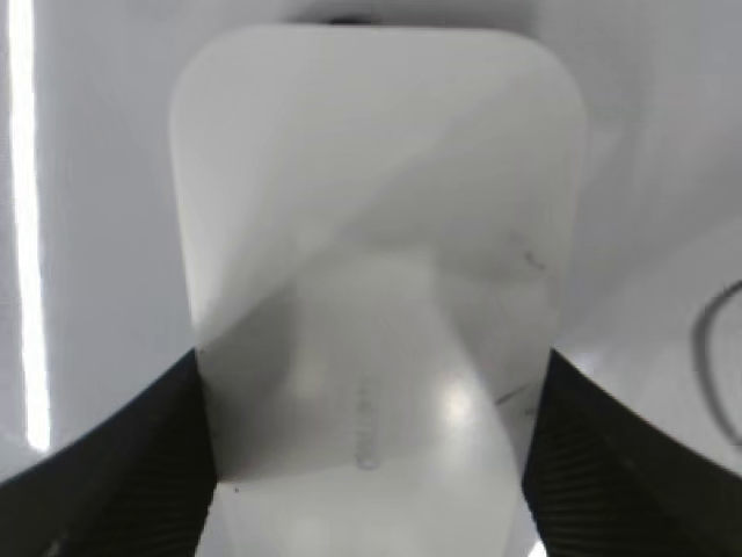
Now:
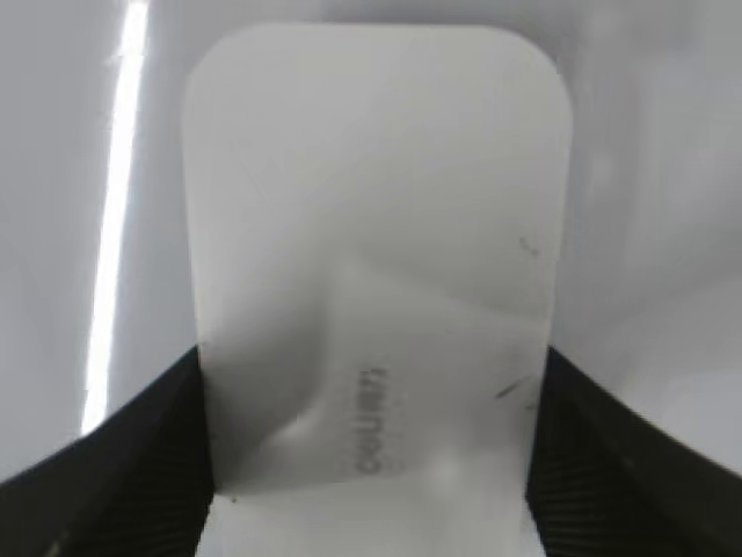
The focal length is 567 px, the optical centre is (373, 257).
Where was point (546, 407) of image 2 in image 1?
on the gripper
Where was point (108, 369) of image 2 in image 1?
out of view
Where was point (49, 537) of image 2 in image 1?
on the gripper
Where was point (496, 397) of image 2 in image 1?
moved
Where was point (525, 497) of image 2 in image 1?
on the gripper
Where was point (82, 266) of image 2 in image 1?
out of view
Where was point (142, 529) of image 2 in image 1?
on the gripper
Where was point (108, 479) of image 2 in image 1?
on the gripper
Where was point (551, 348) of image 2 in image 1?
on the gripper
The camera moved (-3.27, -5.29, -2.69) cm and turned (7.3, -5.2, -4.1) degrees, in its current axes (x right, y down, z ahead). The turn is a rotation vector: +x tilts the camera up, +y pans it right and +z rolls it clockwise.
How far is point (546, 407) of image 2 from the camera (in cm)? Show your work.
Match in image 1: it moves with the camera, so can't triangulate
Depth ≈ 9.9 cm
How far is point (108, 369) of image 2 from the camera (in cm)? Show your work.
Match in image 1: out of view, so can't triangulate
Depth ≈ 16.5 cm
